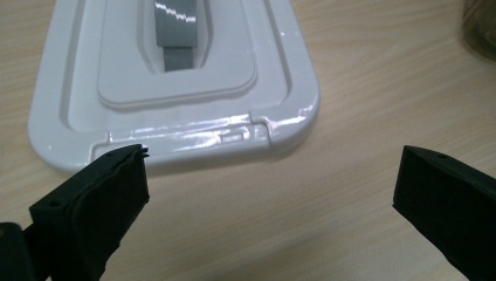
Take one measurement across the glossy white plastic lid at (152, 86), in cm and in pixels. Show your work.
True span ≈ 16.7 cm
Edge pixels: (36, 86), (317, 86)
Span in pixels = 317 − 36 = 281 px
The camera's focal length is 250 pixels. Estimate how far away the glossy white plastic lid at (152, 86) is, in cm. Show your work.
Distance = focal length × true span ÷ span in pixels = 250 × 16.7 ÷ 281 = 14.9 cm
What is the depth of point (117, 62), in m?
0.161
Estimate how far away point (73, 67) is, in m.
0.161
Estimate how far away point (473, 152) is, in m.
0.146
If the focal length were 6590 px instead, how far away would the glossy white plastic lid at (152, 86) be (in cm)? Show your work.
Distance = focal length × true span ÷ span in pixels = 6590 × 16.7 ÷ 281 = 391.6 cm
